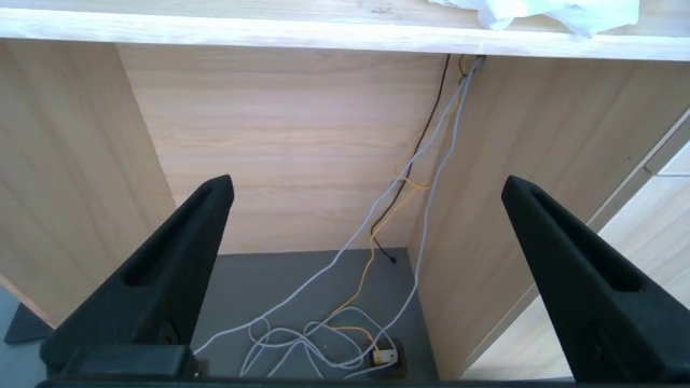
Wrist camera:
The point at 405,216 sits 112 centimetres from the camera.
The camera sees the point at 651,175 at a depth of 40 centimetres.
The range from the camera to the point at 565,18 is 24 centimetres.
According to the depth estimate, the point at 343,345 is 102 centimetres from the camera.
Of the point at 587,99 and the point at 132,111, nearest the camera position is the point at 587,99.
